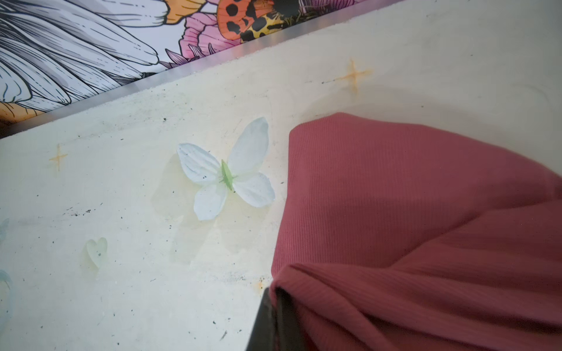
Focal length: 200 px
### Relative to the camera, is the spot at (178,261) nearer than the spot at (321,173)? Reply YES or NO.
NO

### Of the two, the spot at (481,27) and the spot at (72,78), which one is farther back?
spot at (72,78)

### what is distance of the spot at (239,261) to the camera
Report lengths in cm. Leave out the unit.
19.0

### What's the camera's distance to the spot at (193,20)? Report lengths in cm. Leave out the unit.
19.5

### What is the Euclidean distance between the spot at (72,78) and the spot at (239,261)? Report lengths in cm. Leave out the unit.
30.0

